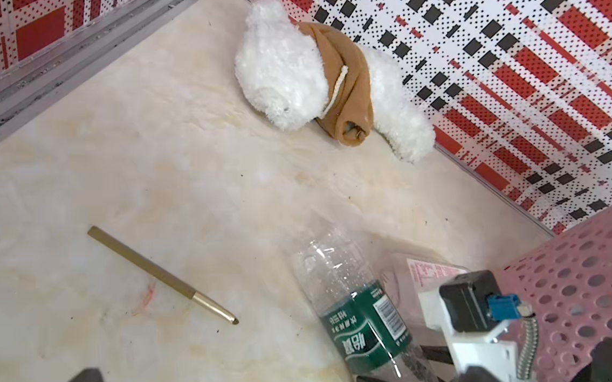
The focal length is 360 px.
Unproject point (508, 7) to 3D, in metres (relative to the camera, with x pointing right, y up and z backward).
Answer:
(0.278, 0.240, -0.521)

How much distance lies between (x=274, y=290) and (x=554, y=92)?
0.521 m

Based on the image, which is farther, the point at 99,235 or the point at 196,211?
the point at 196,211

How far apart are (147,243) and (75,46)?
269mm

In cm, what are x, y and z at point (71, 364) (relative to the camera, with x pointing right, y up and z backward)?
(-16.4, -11.3, -24.5)

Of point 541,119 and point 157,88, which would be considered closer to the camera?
point 157,88

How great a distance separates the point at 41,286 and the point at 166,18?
1.139ft

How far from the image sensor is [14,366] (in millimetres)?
229

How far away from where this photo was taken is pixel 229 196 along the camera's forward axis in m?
0.376

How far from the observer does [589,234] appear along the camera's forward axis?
1.321 ft

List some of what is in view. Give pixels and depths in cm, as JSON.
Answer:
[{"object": "thin gold pen", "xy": [160, 275], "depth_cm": 30.0}]

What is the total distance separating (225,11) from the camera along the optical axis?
52.6cm

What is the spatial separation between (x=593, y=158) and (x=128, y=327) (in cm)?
72.1

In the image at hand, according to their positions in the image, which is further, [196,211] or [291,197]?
[291,197]

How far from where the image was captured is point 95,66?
371mm

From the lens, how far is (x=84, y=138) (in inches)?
12.78

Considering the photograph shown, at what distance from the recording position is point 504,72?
0.582m

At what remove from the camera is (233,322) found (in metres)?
0.313
